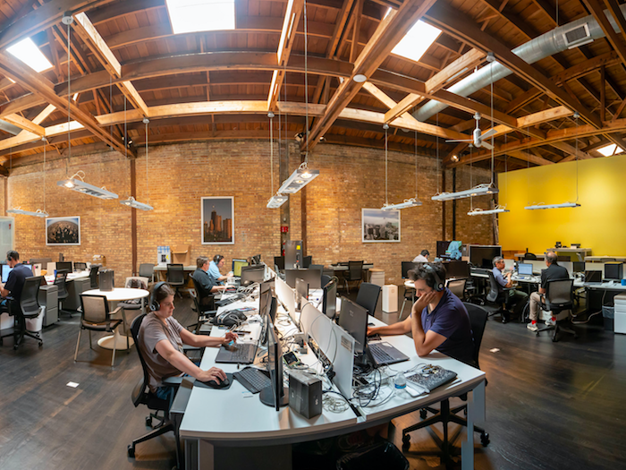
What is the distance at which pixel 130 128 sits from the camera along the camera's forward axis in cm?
846

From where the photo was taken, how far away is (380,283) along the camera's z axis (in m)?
9.83

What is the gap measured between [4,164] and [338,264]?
1244 centimetres

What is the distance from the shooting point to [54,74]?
565cm

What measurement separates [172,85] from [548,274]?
27.4 ft

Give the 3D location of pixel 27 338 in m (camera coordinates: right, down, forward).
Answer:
(-4.90, 1.78, 4.79)

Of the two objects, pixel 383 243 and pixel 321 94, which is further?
pixel 383 243

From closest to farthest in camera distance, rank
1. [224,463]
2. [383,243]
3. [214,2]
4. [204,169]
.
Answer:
1. [224,463]
2. [214,2]
3. [204,169]
4. [383,243]

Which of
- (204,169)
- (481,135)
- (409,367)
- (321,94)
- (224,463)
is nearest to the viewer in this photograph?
(224,463)

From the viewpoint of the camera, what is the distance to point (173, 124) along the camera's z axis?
809 cm

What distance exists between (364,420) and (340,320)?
3.08ft

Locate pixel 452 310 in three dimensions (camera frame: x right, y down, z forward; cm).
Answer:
(110, 61, 271)

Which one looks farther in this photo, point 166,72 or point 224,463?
point 166,72

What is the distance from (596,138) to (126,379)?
15741mm

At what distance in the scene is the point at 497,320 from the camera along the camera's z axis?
23.1 ft

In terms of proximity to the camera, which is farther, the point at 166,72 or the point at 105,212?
the point at 105,212

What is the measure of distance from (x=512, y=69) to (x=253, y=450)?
248 inches

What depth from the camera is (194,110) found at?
22.7 feet

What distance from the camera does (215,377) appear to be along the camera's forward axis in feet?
6.69

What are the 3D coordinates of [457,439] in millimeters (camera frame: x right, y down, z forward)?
(1213, 1765, 2892)

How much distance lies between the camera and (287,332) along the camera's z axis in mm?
3250

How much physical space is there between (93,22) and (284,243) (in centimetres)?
664

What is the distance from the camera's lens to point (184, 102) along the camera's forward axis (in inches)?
293
